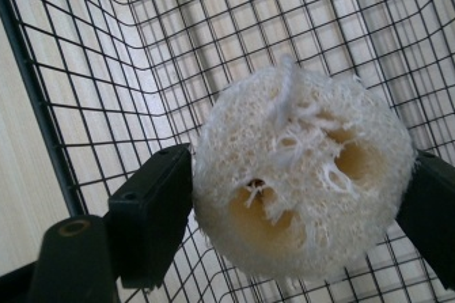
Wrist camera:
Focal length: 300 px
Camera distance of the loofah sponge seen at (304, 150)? Around 2.6 in.
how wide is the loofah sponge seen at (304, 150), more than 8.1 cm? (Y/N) N
